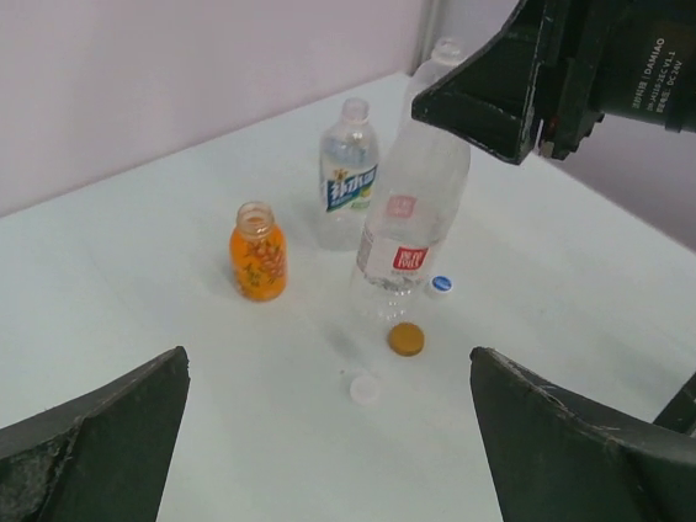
(1) In order to align with the bottle located at (x=348, y=144), should the arm translate left or right?
Solution: Right
(2) Distance between end-effector fingertips and the white cap located at (x=364, y=388) (inches)?
Solution: 14.7 inches
(3) What is the forward (approach-axis) distance from the jaw tips to the bottle located at (x=348, y=144) (inches)?
Solution: 14.8 inches
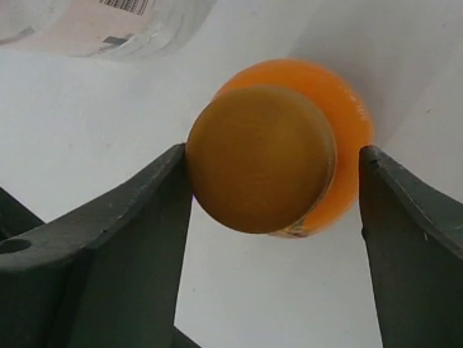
(4) Distance between end-effector fingertips and the orange-brown cap (inches)?
Solution: 0.6 inches
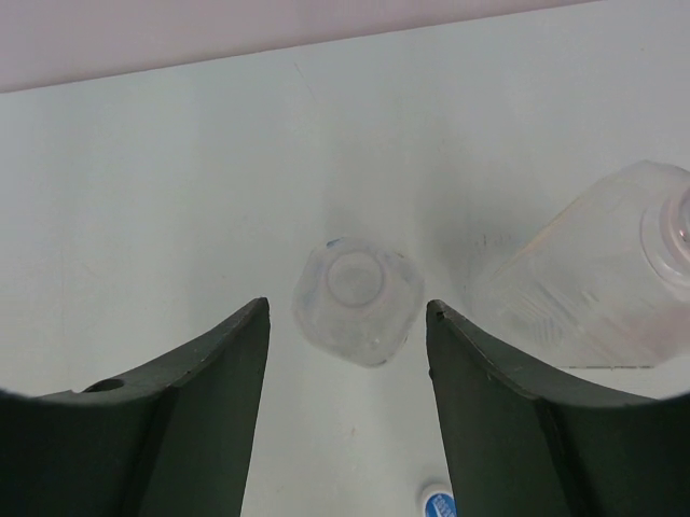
(5) Distance between end-effector fingertips and the bottle located at (x=595, y=293) (inches)?
Solution: 5.1 inches
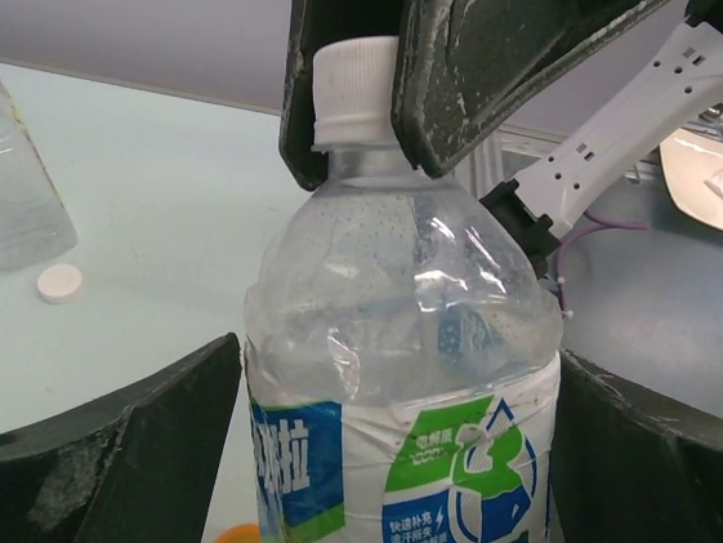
(6) Distance between end-effector fingertips and the white cap located at (x=352, y=69) (inches)?
Solution: 3.2 inches
